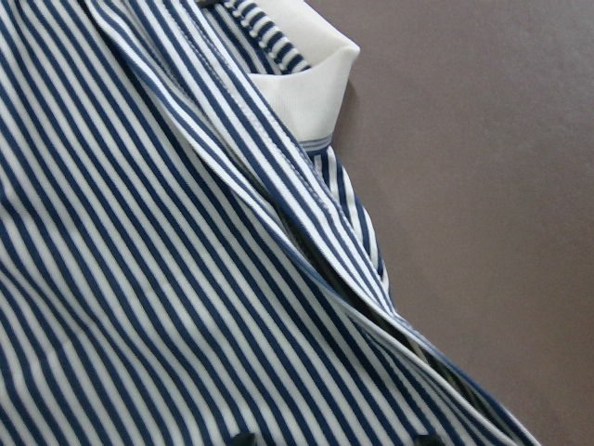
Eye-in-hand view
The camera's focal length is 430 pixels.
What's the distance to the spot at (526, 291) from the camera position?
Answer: Approximately 17.3 cm.
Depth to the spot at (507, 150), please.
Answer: Approximately 18.8 cm.
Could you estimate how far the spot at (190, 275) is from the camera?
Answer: Approximately 16.6 cm.
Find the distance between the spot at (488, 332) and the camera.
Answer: Approximately 16.9 cm.
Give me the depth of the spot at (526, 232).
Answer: Approximately 17.9 cm.
